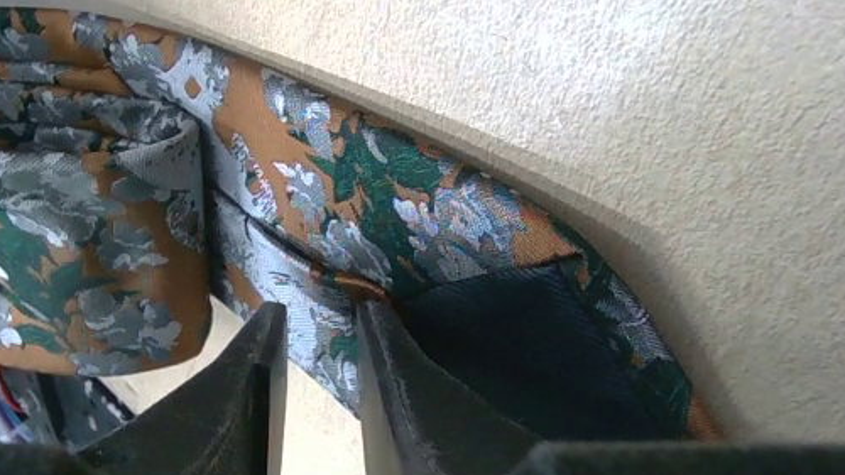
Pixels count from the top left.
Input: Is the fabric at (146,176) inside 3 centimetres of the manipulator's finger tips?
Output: no
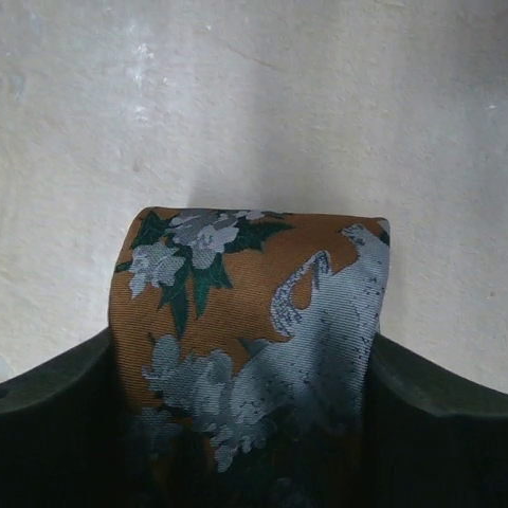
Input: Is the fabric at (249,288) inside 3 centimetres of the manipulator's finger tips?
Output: no
